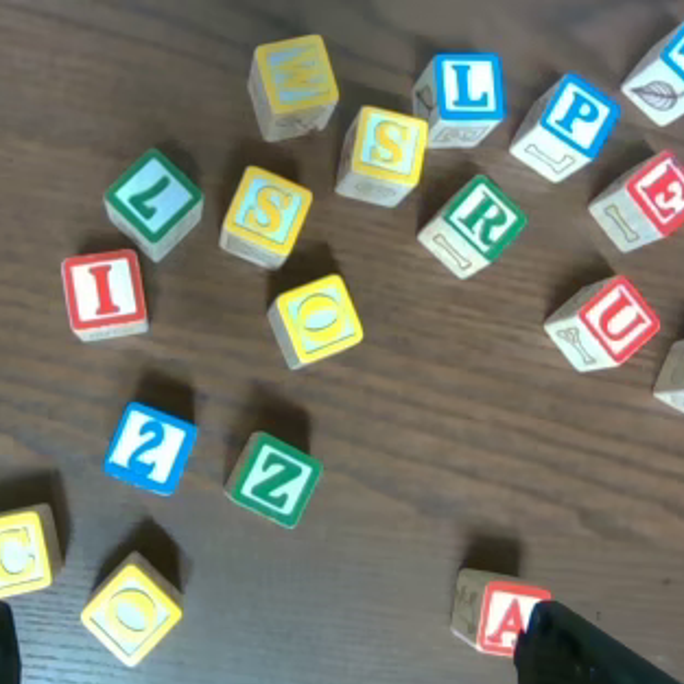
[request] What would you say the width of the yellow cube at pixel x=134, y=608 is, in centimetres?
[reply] 3.3 cm
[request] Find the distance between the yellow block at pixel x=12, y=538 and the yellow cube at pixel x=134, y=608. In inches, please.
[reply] 2.1 in
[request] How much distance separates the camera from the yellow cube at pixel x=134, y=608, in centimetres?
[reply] 27.7 cm
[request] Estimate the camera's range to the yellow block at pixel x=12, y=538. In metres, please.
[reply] 0.272 m
